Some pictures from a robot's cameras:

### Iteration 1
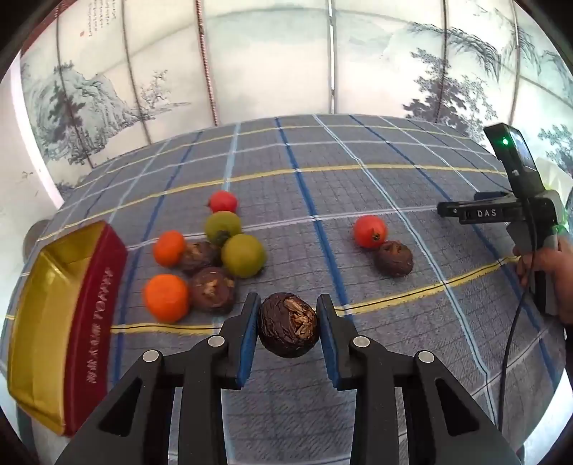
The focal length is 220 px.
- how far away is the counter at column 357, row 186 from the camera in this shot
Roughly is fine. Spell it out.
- Two hundred eighty millimetres
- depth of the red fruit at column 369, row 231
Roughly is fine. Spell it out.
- One hundred eighty-seven millimetres
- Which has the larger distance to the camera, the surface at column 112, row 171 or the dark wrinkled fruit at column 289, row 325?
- The surface at column 112, row 171
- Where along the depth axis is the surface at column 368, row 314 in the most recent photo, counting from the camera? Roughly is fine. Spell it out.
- One hundred fifty-eight millimetres

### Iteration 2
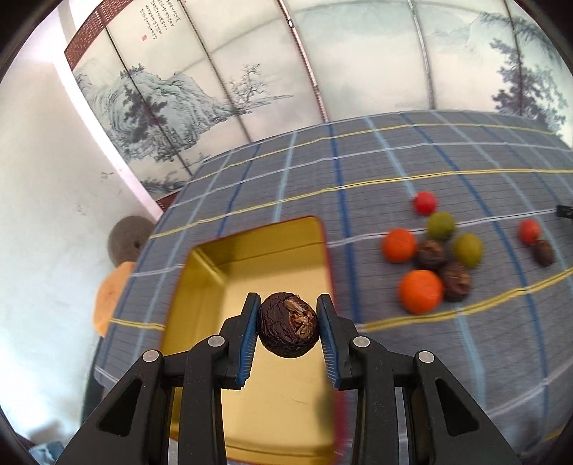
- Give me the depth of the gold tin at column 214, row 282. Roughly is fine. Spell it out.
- Two hundred ninety-three millimetres
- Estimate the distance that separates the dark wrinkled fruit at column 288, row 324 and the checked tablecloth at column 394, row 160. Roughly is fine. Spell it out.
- Three hundred fifty-seven millimetres
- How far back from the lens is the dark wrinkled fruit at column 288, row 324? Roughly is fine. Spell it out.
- Ninety-five millimetres
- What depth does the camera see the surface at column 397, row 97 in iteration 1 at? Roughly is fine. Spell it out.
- Seven hundred millimetres
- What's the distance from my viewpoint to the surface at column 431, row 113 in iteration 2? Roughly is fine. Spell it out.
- Four hundred thirty-six millimetres

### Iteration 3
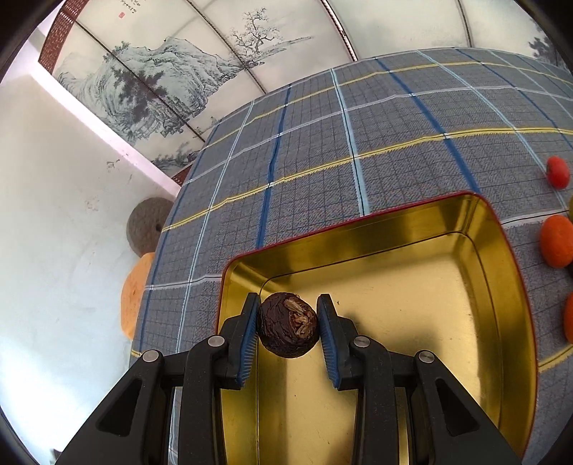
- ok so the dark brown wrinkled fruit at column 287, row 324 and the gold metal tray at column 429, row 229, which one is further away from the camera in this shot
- The gold metal tray
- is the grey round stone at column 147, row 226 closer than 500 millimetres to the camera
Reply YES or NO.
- NO
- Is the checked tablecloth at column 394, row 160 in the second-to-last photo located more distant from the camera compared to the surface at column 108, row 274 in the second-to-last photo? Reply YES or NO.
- NO
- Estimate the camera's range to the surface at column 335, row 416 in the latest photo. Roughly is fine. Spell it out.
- One hundred ten millimetres
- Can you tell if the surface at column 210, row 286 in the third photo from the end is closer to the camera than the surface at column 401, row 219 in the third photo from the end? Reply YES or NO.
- YES
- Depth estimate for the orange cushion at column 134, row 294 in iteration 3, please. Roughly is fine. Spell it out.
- Six hundred fifty-one millimetres
